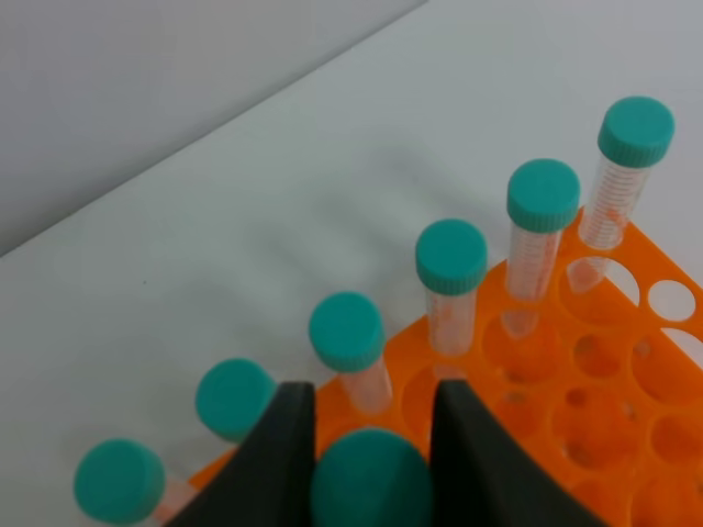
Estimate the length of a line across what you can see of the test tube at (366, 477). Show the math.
Actual span ≈ 1.9 cm
Endpoints: (313, 477), (430, 477)
Apparent span = 430 - 313 = 117 px
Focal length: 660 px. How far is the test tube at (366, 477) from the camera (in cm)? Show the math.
Distance = focal length × actual span / apparent span = 660 × 1.9 / 117 = 10.7 cm
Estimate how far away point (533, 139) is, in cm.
37.3
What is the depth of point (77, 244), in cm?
37.0
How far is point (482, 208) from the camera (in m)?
0.354
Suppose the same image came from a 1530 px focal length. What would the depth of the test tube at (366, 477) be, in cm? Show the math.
Distance = focal length × actual span / apparent span = 1530 × 1.9 / 117 = 24.8 cm
